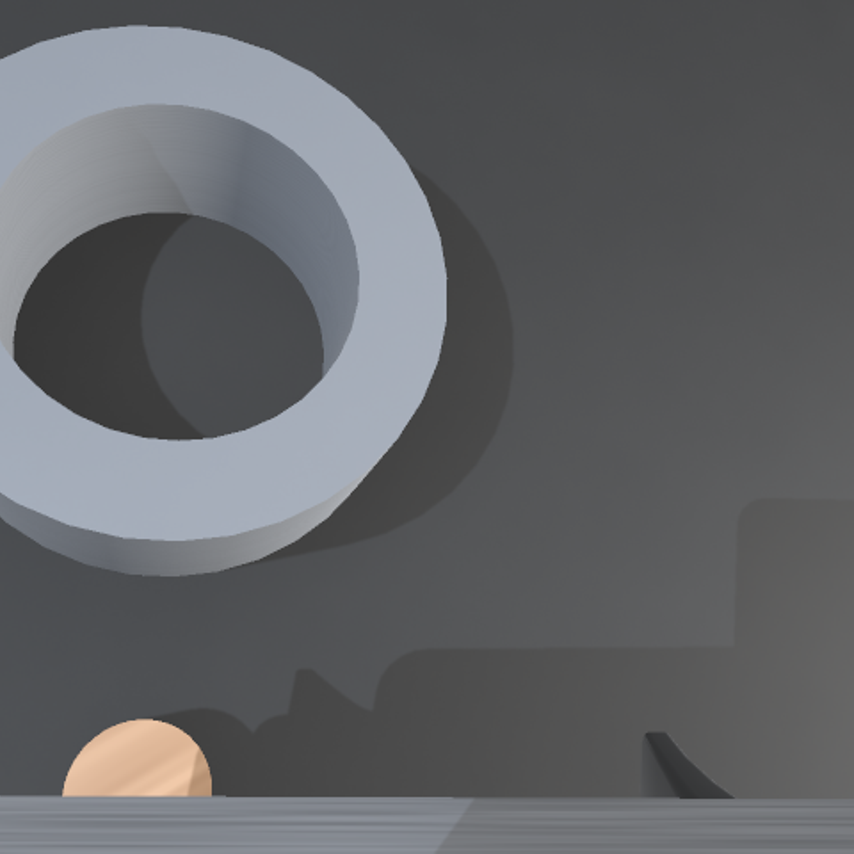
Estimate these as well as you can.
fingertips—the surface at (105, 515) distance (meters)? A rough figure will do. 0.08
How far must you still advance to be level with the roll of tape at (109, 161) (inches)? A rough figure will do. 4
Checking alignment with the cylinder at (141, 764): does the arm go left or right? left
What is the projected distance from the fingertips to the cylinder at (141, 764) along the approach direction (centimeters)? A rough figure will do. 7
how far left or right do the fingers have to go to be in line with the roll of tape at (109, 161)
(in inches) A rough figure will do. left: 2
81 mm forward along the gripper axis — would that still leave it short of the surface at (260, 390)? Yes
